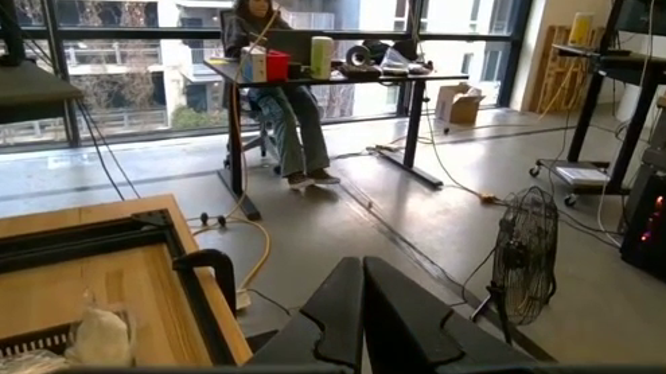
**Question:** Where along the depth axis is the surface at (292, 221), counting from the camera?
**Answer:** 100.4 in

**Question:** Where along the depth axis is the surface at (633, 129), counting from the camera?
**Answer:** 108.9 in

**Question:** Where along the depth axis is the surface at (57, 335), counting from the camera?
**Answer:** 17.3 in

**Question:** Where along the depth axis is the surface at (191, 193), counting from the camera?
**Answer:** 109.3 in

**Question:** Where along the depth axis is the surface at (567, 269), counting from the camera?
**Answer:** 88.1 in

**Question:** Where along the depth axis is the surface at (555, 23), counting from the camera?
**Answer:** 196.4 in

